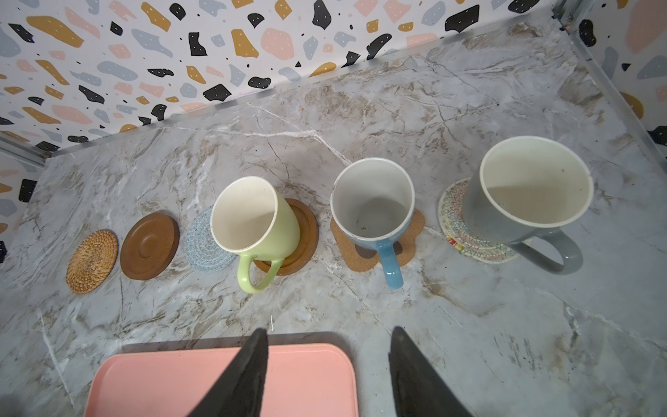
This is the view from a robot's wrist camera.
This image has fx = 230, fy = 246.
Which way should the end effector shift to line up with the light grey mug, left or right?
right

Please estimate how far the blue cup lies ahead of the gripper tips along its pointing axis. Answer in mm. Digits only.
202

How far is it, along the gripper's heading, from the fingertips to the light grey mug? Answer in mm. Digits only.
164

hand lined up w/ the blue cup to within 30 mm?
No.

